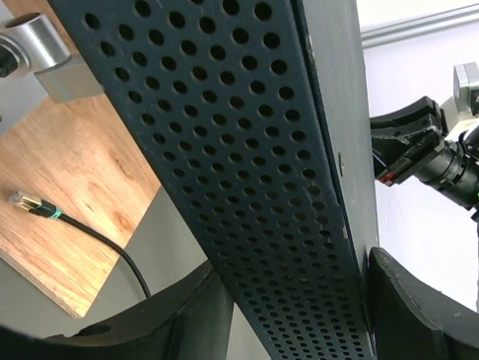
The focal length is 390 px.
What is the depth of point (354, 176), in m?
0.120
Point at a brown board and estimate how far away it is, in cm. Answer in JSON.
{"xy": [70, 154], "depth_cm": 38.7}
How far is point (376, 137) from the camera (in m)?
0.450
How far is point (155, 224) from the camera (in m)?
0.515
